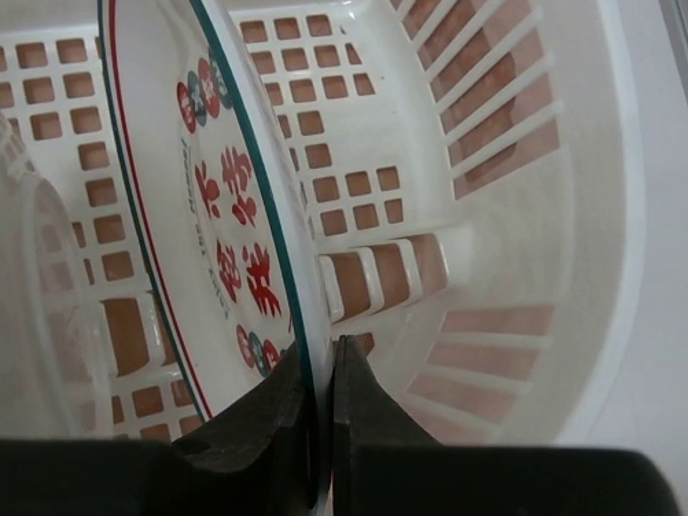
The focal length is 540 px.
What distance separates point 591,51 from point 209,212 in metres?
0.169

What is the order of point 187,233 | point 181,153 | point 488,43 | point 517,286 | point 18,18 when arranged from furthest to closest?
point 18,18
point 488,43
point 517,286
point 187,233
point 181,153

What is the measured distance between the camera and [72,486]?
0.105 feet

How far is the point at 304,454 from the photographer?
0.093 m

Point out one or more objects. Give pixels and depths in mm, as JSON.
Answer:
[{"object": "rack", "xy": [501, 120], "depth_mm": 286}]

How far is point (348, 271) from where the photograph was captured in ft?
0.969

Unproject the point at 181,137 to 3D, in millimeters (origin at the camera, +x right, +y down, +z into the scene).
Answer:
(-61, -45, 204)

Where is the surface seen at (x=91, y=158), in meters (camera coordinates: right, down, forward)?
(-0.146, -0.057, 0.313)

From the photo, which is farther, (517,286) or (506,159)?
(506,159)

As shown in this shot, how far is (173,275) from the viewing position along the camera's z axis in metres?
0.254

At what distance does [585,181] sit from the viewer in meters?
0.230

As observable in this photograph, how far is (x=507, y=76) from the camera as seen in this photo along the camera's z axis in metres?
0.278

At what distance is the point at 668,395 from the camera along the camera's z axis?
39.1 centimetres

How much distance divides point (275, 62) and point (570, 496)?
35.1 cm

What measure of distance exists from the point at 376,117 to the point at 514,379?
200mm

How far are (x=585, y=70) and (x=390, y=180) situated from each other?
0.148 metres

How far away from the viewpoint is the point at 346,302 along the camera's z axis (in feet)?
0.964
